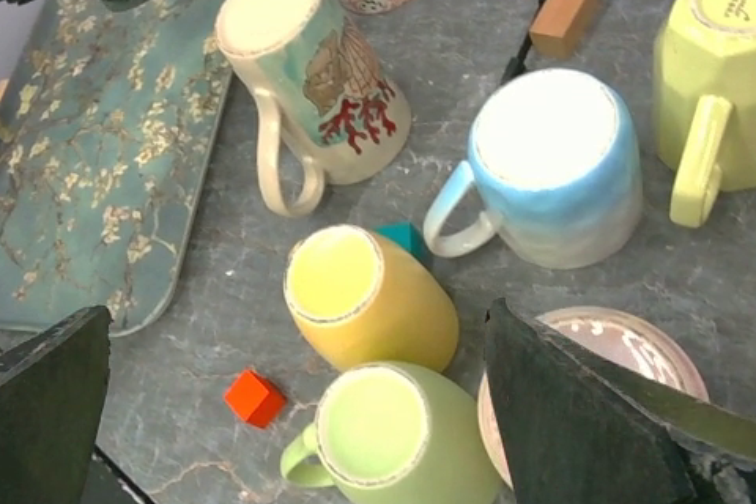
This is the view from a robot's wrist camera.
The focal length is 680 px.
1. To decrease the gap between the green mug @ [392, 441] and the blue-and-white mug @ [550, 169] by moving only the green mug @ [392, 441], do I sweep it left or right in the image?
Right.
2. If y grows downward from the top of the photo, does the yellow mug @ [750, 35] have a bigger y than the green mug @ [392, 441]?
No.
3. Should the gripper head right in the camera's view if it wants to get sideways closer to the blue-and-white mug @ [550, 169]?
Yes.
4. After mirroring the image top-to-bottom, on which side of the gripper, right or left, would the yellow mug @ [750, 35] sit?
Right.
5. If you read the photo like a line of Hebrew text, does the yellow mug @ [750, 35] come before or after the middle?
Before.
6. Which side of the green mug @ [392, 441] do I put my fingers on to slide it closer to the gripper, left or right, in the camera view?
Right.
